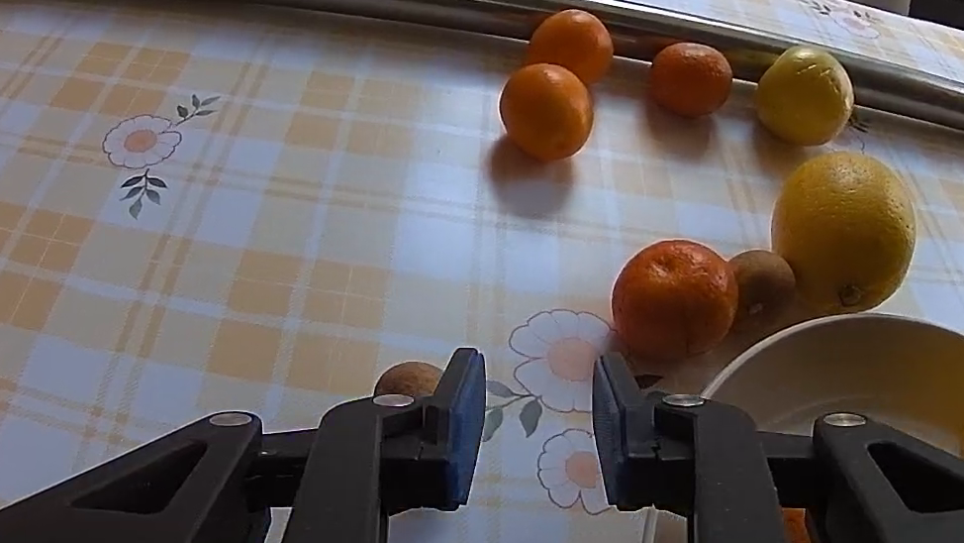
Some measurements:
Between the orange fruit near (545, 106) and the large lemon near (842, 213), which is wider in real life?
large lemon
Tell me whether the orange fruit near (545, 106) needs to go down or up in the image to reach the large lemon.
down
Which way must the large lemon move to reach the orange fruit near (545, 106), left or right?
left
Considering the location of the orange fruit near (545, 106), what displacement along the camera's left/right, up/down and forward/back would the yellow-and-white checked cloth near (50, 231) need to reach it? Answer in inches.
right by 6.6 / up by 1.8 / forward by 2.4
